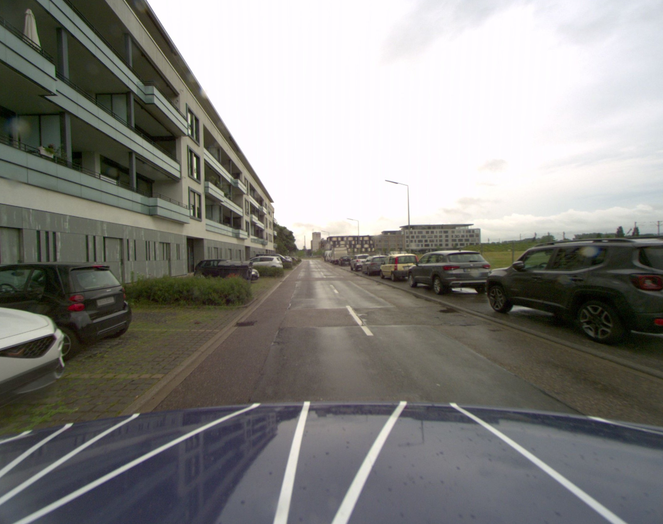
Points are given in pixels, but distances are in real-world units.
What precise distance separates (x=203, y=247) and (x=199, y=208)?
3.68 metres

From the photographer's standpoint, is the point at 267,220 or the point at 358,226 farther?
the point at 267,220

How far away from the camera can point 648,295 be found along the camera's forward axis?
14.5 ft

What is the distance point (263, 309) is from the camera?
955cm

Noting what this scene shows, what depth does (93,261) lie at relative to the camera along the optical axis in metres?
12.3

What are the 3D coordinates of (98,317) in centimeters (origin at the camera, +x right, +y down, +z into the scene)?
(-404, 95, 458)

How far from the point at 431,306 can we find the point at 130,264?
15.5m

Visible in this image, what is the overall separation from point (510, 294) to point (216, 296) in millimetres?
8156

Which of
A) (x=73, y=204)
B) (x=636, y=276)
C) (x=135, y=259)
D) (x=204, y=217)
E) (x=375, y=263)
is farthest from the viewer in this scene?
(x=204, y=217)

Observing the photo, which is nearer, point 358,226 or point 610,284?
point 610,284

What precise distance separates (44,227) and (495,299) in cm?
1538

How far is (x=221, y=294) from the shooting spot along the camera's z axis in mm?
8986

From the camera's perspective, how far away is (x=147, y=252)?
16.7 meters

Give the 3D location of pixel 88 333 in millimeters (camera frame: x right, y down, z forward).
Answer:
(-3979, 1164, 4303)

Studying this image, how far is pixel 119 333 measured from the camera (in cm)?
516

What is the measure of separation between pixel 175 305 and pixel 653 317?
10.7 meters

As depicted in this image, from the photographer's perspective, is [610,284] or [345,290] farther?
[345,290]

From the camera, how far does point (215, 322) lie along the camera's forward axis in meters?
7.52

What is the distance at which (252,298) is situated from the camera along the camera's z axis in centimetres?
1096

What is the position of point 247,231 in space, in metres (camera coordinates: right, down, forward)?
(-13.21, -4.61, 42.52)

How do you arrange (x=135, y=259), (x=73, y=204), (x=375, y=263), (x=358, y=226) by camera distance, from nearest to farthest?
(x=73, y=204) < (x=135, y=259) < (x=375, y=263) < (x=358, y=226)

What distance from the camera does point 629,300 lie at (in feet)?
14.9

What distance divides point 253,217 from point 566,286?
47188 mm
